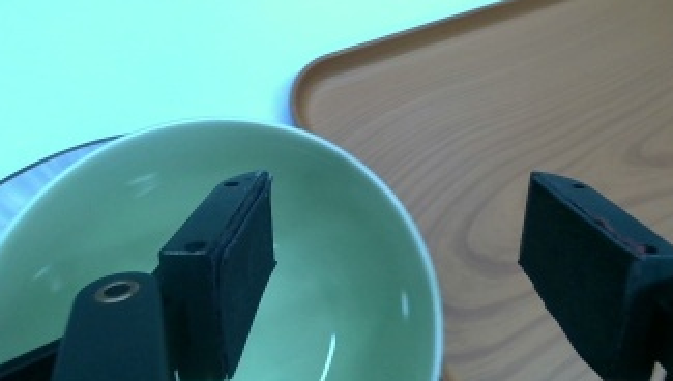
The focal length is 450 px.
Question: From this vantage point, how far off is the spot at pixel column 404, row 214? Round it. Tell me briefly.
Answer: Close to 6 inches.

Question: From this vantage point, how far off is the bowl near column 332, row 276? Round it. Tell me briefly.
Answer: Close to 7 inches.

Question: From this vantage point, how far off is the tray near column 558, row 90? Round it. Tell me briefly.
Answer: Close to 10 inches.

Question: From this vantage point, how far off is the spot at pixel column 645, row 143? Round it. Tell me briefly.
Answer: Close to 10 inches.

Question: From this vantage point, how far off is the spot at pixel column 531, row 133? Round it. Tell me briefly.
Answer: Close to 10 inches.

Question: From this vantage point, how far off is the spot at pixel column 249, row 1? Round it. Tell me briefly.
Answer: Close to 10 inches.

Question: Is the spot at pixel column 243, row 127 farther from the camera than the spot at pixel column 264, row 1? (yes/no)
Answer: no

